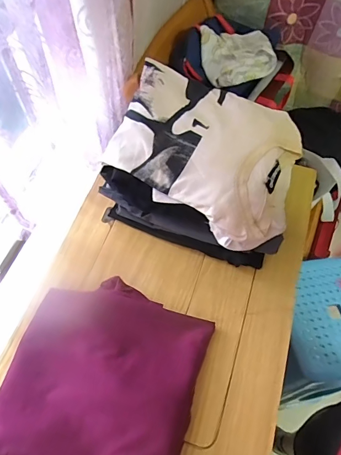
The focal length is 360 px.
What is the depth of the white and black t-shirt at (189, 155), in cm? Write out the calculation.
Edge pixels: (105, 148), (285, 228)
Real size ≈ 33.0 cm
Apparent size = √((285 − 105)² + (228 − 148)²) = 197 px
Distance = focal length × real size ÷ apparent size = 360 × 33.0 ÷ 197 = 60.3 cm
